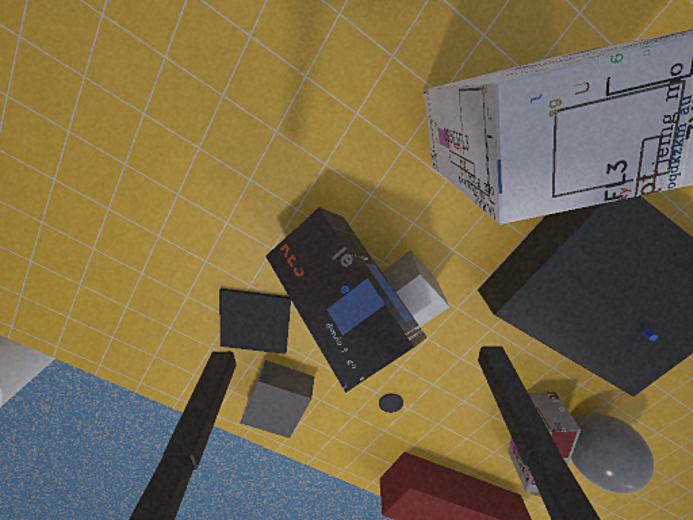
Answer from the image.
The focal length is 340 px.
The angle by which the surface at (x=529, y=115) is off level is 0°.
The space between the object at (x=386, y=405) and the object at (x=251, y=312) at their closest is 0.093 meters.
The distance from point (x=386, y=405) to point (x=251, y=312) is 0.144 meters.
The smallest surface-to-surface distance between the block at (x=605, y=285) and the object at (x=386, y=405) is 0.116 meters.
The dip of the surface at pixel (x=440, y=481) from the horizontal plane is 90°.
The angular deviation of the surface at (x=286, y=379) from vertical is 0°.
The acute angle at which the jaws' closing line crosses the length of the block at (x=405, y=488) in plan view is 30°.
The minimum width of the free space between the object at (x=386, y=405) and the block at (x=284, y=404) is 0.061 meters.
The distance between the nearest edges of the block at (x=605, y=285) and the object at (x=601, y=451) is 0.037 meters.
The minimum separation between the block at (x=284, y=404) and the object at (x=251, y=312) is 0.012 meters.
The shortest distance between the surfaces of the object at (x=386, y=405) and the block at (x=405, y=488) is 0.056 meters.
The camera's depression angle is 64°.
